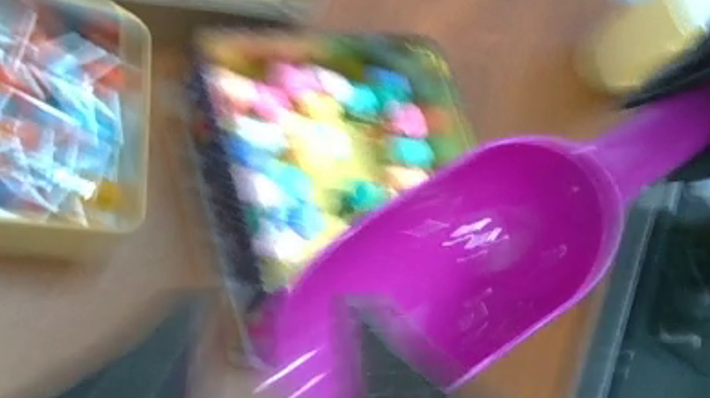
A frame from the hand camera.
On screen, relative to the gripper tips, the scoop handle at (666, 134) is higher.
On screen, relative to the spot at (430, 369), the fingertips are higher.
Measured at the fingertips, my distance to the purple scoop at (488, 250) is 10 cm.
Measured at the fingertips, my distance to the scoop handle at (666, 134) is 15 cm.
